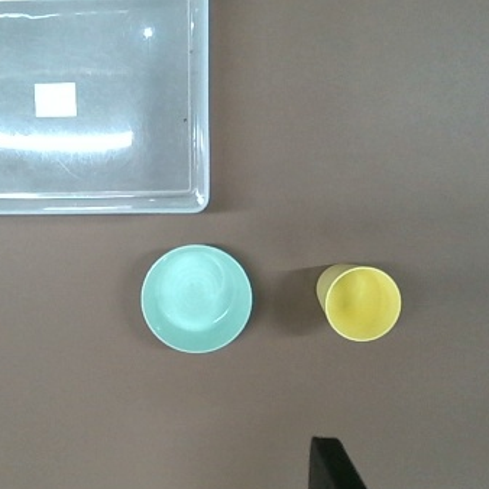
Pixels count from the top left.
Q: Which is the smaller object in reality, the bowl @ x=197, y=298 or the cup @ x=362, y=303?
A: the cup
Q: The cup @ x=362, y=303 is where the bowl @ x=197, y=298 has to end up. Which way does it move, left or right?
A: right
